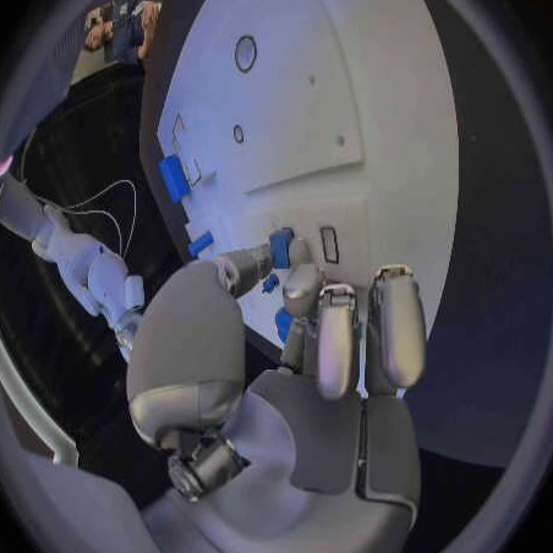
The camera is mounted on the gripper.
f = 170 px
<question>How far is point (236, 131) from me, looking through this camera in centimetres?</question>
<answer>Approx. 11.1cm.</answer>
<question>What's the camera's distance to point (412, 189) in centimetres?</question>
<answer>Approx. 6.3cm.</answer>
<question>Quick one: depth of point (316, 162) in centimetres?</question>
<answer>Approx. 8.7cm.</answer>
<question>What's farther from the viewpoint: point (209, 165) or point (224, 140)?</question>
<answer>Point (209, 165).</answer>
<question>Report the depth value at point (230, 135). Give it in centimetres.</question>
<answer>Approx. 11.6cm.</answer>
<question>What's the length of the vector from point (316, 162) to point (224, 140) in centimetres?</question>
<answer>Approx. 8.9cm.</answer>
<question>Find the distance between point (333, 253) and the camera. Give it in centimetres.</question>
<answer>Approx. 11.2cm.</answer>
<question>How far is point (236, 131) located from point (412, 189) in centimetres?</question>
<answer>Approx. 12.6cm.</answer>
